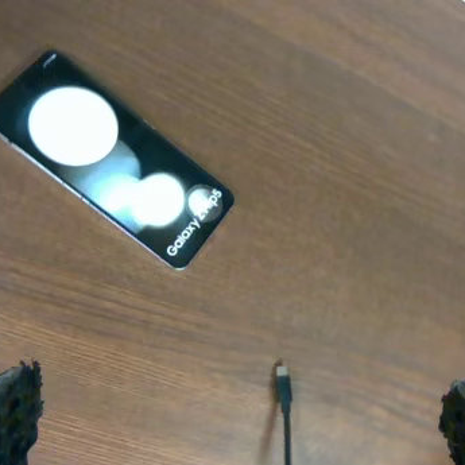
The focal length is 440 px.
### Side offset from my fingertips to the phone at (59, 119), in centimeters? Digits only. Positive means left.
13.0

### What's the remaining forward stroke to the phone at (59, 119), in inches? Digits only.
9.2

